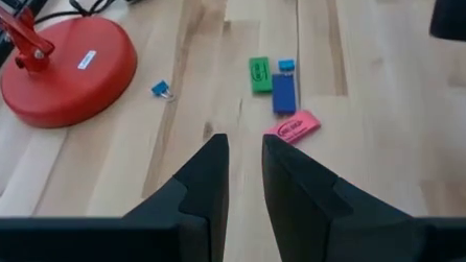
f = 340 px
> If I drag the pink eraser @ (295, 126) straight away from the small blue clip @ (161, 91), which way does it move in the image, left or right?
right
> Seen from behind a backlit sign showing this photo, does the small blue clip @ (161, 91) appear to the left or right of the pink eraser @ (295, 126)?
right
